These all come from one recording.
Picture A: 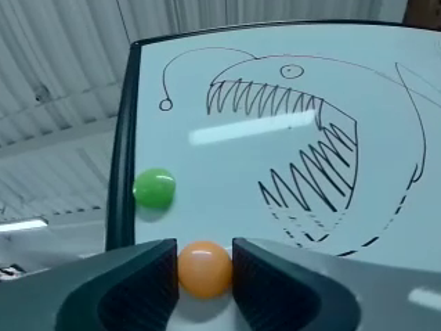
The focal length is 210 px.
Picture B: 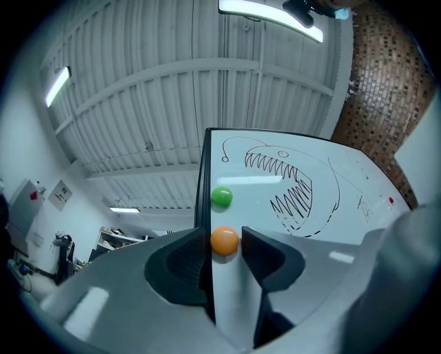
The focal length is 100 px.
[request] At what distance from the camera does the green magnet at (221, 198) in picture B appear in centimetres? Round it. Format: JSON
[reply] {"value_cm": 14}
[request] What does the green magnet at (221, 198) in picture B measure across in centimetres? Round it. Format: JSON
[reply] {"value_cm": 3}
